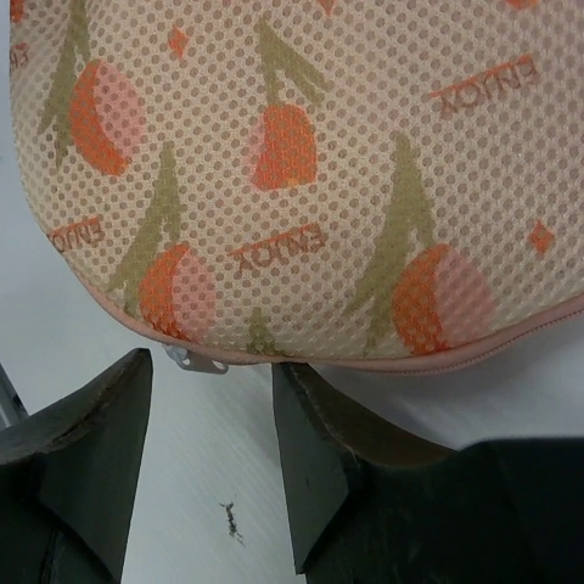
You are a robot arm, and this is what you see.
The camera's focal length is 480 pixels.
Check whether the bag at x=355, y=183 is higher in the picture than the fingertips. Yes
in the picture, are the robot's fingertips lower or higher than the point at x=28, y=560 Higher
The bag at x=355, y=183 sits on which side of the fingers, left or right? Right
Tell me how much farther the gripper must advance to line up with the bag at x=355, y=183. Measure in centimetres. 0.5 centimetres
